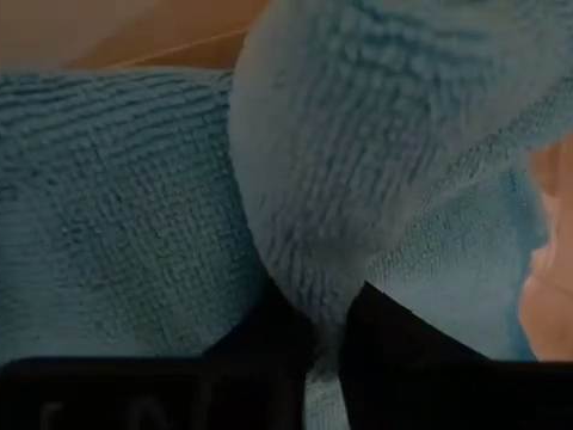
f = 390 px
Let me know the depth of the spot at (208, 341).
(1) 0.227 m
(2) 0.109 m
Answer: 2
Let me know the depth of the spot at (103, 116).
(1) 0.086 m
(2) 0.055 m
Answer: 1
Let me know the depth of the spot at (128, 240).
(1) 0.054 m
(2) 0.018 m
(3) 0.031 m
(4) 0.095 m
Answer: 4
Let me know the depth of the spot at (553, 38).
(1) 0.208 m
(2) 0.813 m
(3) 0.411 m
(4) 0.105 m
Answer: 4
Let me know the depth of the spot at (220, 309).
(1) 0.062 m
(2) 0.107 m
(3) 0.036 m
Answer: 2
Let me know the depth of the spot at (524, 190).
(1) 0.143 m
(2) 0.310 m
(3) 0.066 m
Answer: 1
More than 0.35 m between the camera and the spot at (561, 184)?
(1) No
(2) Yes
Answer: 1
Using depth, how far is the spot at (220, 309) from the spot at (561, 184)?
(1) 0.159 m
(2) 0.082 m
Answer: 1
